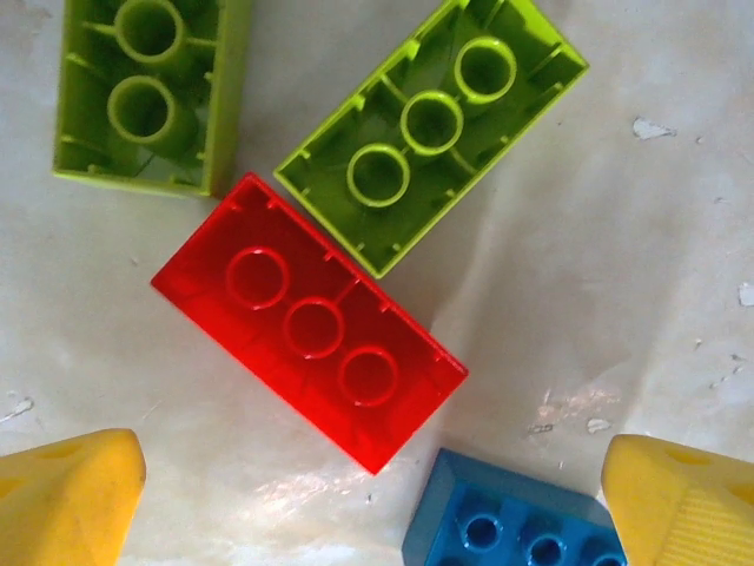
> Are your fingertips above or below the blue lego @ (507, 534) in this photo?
Above
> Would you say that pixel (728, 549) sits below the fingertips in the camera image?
Yes
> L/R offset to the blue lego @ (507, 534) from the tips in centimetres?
Right: 3.2 cm
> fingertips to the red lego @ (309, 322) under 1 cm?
No
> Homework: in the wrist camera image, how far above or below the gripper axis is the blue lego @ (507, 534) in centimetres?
Down: 2.9 cm
